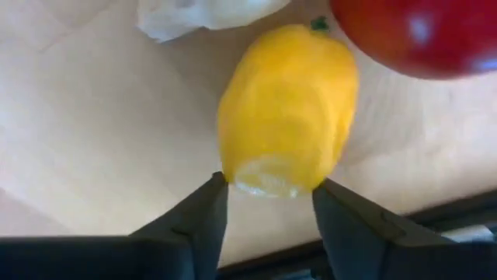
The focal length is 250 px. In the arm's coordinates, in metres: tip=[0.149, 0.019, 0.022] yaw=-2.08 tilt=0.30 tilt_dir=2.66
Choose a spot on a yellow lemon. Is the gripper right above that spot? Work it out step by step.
Yellow lemon: pixel (287, 106)
Where the gripper would land: (269, 139)
Offset right in the picture ≈ 0.001 m
Offset up in the picture ≈ 0.043 m
Picture right, in the arm's axes = (cos(yaw), sin(yaw)) = (cos(-2.08), sin(-2.08)) = (-0.487, -0.873)
Picture up, in the arm's axes = (-sin(yaw), cos(yaw)) = (0.873, -0.487)
Move = offset right * picture right + offset up * picture up = 0.001 * (-0.487, -0.873) + 0.043 * (0.873, -0.487) = (0.037, -0.022) m
New position = tip + move = (0.149, 0.019) + (0.037, -0.022) = (0.186, -0.003) m
Length of the move = sqrt(0.037^2 + (-0.022)^2) = 0.043 m
Lined up (within 0.02 m)? 0.043 >= 0.02, so no
